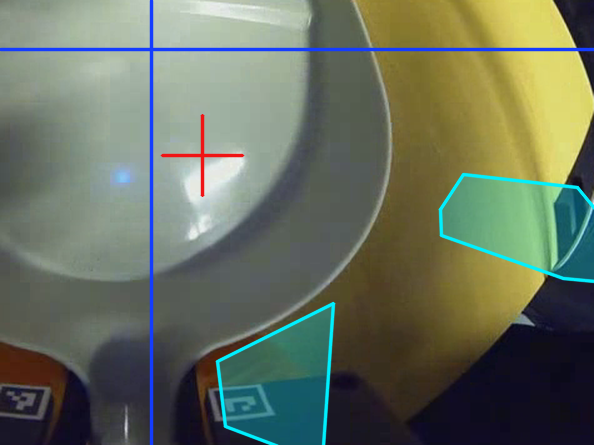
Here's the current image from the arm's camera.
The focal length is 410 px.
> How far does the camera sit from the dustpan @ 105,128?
12.9 cm
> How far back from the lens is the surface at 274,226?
15.4 cm
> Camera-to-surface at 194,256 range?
14.8 cm
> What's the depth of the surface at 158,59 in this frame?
13.2 cm
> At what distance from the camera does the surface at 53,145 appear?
12.1 cm
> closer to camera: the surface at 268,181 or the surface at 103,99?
the surface at 103,99
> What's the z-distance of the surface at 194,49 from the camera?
13.8 cm
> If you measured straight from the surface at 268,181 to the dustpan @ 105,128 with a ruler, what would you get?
6.8 cm
